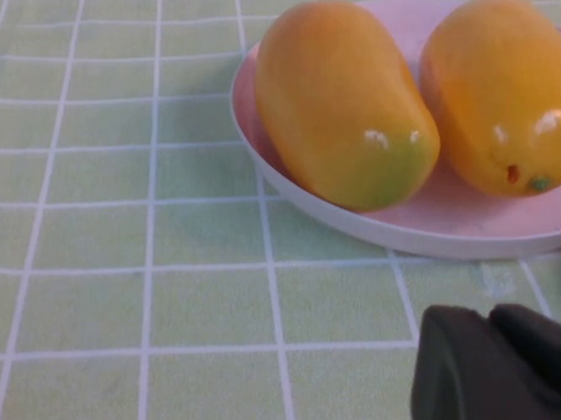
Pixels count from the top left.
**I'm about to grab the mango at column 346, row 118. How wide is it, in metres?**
About 0.059 metres

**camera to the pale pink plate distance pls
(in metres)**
About 0.301 metres

